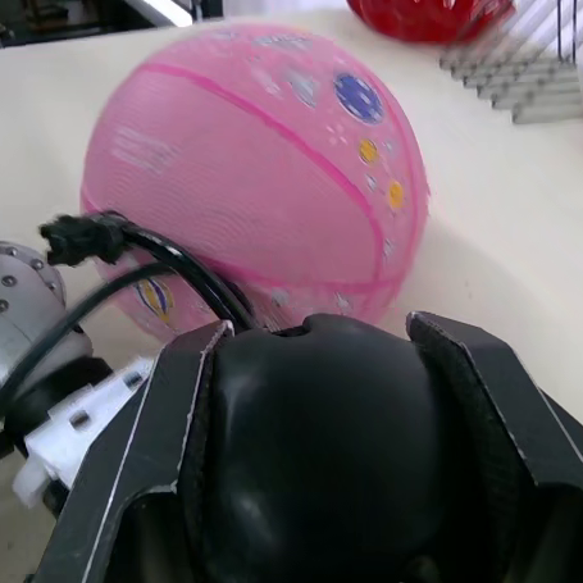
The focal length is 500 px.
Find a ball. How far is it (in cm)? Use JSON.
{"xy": [246, 165], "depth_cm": 20.0}
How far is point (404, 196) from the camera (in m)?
0.236
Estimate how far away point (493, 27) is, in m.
0.673
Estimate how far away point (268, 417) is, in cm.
6.7
